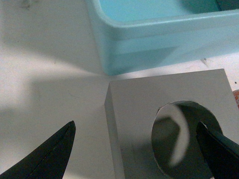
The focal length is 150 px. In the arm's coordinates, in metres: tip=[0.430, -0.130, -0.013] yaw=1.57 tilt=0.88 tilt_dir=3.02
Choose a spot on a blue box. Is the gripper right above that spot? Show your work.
Blue box: pixel (149, 41)
Going straight down, the gripper lands at: (132, 123)
Offset right in the picture ≈ 0.010 m
Offset up in the picture ≈ 0.058 m
Picture right, in the arm's axes = (cos(yaw), sin(yaw)) = (cos(1.57), sin(1.57)) = (0.001, 1.000)
Picture up, in the arm's axes = (-sin(yaw), cos(yaw)) = (-1.000, 0.001)
Move = offset right · picture right + offset up · picture up = 0.010 · (0.001, 1.000) + 0.058 · (-1.000, 0.001) = (-0.058, 0.010) m
Goal = tip + move = (0.430, -0.130) + (-0.058, 0.010) = (0.372, -0.120) m
Distance to move = √((-0.058)² + 0.010²) = 0.059 m
Lined up (within 0.02 m)? 0.059 ≥ 0.02, so no
